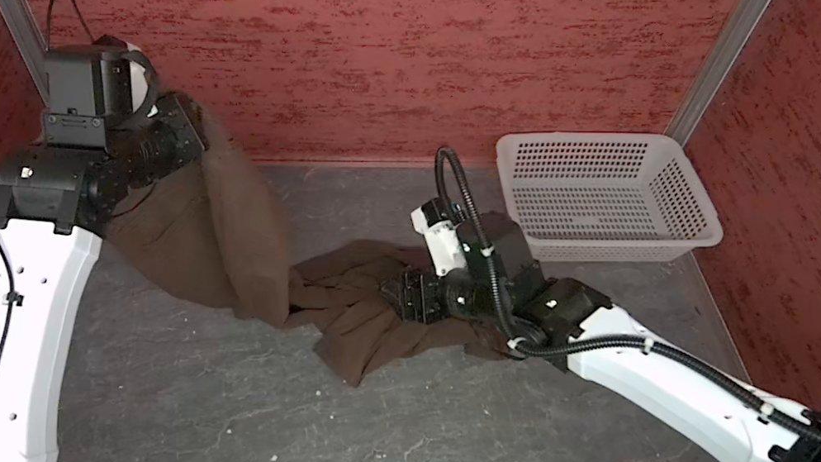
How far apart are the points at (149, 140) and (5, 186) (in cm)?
14.5
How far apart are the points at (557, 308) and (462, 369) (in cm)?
40.4
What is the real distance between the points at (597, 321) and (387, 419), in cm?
43.4
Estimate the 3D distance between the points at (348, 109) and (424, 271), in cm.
52.3
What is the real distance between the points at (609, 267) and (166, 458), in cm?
81.0
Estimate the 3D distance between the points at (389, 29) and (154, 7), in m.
0.395
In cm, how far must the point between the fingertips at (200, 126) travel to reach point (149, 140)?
14.9
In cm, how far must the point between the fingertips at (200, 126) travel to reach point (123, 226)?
20.1
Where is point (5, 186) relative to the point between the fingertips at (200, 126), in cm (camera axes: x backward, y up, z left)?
26.1, -8.7, 8.1
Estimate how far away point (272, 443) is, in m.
0.879
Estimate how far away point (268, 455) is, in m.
0.865
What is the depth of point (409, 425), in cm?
90.2
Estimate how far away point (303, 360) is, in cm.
96.0
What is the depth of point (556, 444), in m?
0.880
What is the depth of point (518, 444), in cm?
88.3
